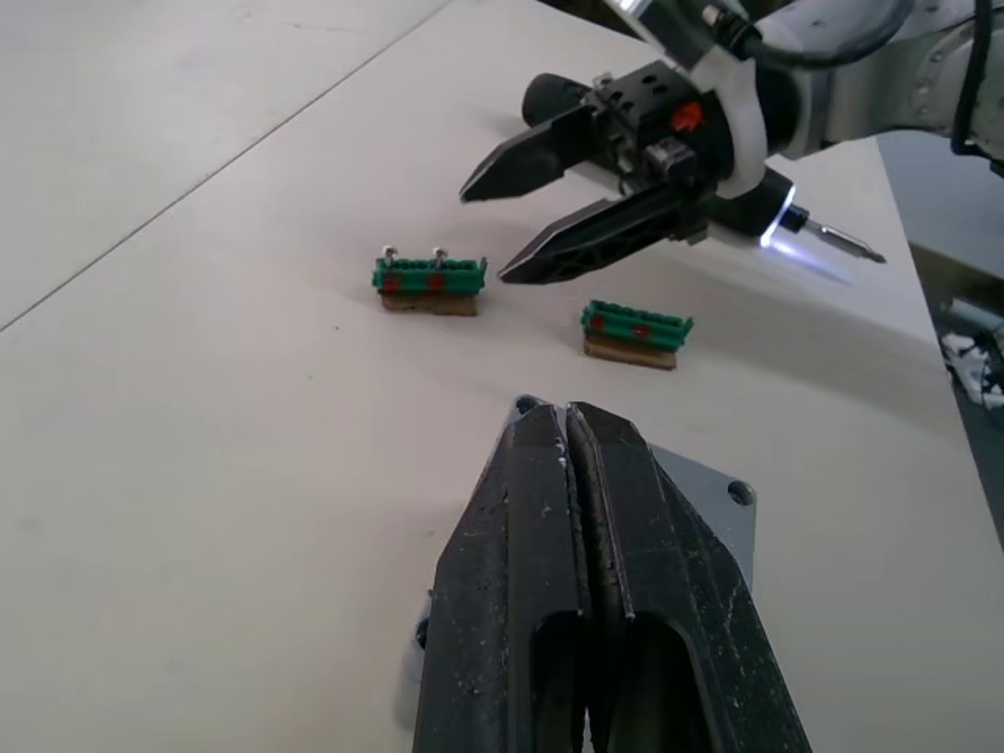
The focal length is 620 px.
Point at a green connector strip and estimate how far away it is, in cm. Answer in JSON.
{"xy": [664, 333], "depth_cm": 25.1}
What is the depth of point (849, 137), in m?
0.255
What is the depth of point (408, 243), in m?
0.275
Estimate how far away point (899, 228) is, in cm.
39.7
